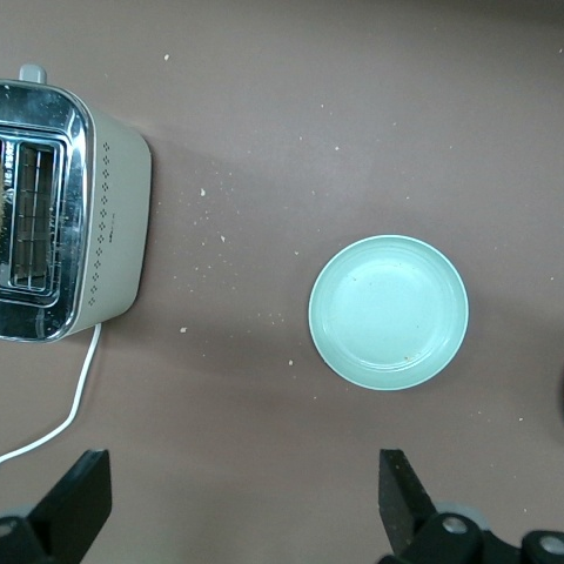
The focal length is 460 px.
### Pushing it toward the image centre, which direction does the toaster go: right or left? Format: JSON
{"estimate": "right"}

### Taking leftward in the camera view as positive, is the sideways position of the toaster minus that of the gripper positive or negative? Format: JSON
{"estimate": "positive"}

